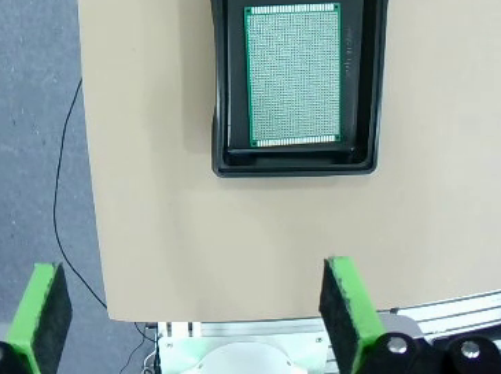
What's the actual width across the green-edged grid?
roughly 7.9 centimeters
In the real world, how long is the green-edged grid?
roughly 12.0 centimeters
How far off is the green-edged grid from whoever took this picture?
roughly 40.6 centimeters
